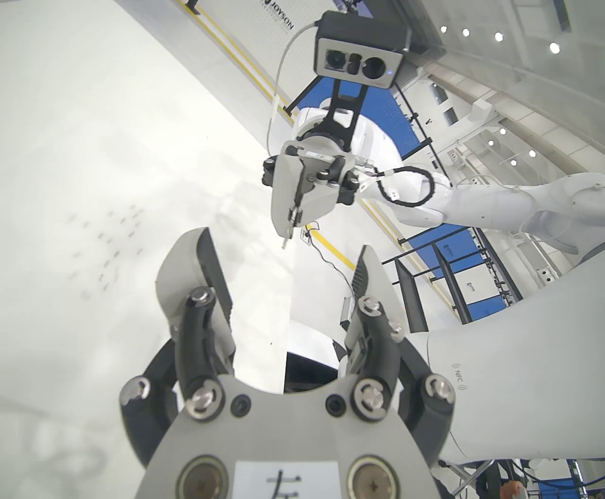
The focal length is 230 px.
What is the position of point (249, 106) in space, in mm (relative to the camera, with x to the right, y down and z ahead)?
(-469, -1496, 2306)

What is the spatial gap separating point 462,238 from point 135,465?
12.815 feet

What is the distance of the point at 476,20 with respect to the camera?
13.300ft

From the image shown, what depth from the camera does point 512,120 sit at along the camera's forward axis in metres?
4.096

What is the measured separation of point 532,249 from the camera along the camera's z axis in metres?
3.827

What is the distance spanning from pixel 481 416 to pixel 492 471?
6.968 feet

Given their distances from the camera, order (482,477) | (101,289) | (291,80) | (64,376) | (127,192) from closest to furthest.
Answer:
1. (64,376)
2. (101,289)
3. (127,192)
4. (482,477)
5. (291,80)

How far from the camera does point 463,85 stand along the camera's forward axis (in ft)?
15.716

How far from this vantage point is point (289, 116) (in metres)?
2.867

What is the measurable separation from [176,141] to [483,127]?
6526 millimetres

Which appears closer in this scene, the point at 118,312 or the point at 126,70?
the point at 118,312

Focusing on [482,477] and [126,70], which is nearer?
[126,70]

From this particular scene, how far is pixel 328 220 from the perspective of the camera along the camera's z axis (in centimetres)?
242.9

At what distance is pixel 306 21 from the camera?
212.8 cm

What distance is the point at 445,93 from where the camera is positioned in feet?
15.548

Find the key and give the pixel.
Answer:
[289, 236]

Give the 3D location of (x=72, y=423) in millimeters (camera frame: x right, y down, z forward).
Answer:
(-178, 139, 162)

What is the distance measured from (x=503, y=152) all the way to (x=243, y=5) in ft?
17.867
